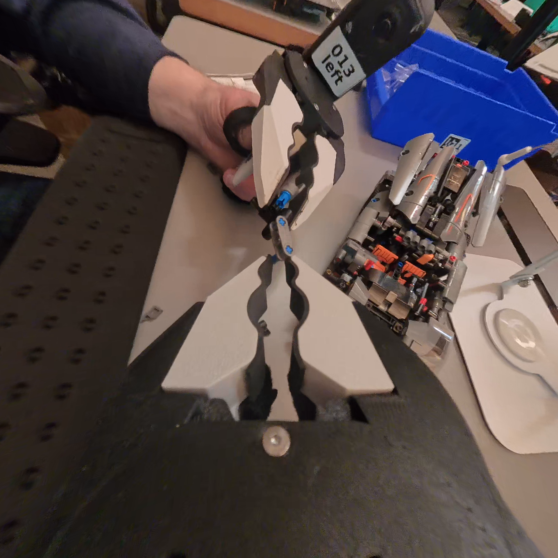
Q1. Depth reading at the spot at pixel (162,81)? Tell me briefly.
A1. The spot at pixel (162,81) sits 23.8 cm from the camera.

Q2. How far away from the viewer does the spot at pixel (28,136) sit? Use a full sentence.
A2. From the lens, the spot at pixel (28,136) is about 35.1 cm away.

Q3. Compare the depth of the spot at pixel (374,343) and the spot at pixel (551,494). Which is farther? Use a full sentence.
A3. Checking the spot at pixel (374,343) against the spot at pixel (551,494), the farther from the camera turns out to be the spot at pixel (551,494).

